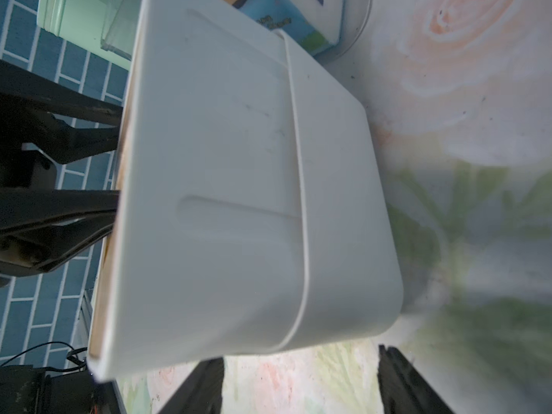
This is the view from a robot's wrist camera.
Input: Which has the lower depth value, the spot at pixel x=172, y=143 or the spot at pixel x=283, y=143?
Output: spot at pixel x=172, y=143
Input: How far off is the spot at pixel x=187, y=91 from the spot at pixel x=348, y=209? Measure in m. Leave out the unit.
Output: 0.067
Input: How far apart, point to point, are the spot at pixel x=64, y=64 and the spot at pixel x=172, y=143? Measure in m. Leave out the unit.
Output: 0.729
Input: Quick one: depth of the spot at pixel x=270, y=385? Measure in m. Leave out the unit.
Output: 0.174
Input: What distance separates the spot at pixel x=358, y=324 from the camera? Measure in m. Leave out the unit.
Output: 0.094
Input: Tell me how far into the scene the spot at pixel x=348, y=209 sits, measured from the camera. Measure in m. Leave out the unit.
Output: 0.100
